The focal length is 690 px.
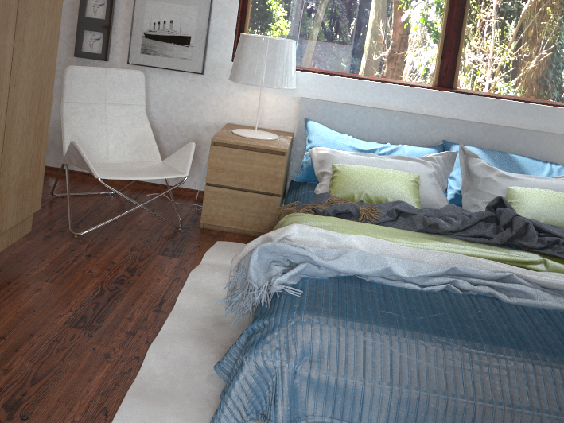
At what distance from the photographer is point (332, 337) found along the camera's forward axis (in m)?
2.25

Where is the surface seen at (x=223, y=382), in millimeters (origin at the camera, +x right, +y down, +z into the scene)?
(-190, 540, 2400)

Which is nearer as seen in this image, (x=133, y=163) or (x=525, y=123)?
(x=133, y=163)

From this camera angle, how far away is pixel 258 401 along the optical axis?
2.21 meters

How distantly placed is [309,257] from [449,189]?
1.76 m

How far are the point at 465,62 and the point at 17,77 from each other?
9.31ft

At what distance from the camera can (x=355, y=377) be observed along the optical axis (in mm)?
2174

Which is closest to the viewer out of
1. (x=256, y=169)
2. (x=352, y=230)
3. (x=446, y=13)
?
(x=352, y=230)

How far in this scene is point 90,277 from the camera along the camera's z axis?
310cm

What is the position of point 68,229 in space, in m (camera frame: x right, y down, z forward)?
(-1.10, 0.09, 3.64)

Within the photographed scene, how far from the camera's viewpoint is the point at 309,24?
14.3ft

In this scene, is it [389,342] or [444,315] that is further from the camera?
[444,315]

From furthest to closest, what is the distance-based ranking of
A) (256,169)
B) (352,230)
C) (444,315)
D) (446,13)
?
(446,13) → (256,169) → (352,230) → (444,315)

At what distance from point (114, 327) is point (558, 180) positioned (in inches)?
98.9

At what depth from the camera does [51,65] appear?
2926 mm

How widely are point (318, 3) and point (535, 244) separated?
2.09 meters

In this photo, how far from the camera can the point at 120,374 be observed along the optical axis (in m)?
2.41

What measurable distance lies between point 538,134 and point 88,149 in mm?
2675

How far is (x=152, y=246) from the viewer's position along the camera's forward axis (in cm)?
358

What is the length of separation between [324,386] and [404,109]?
8.25 feet

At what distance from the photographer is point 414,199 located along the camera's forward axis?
3.62 meters

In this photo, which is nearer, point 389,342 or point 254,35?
point 389,342

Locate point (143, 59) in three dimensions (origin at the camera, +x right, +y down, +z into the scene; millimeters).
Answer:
(-888, -963, 4333)
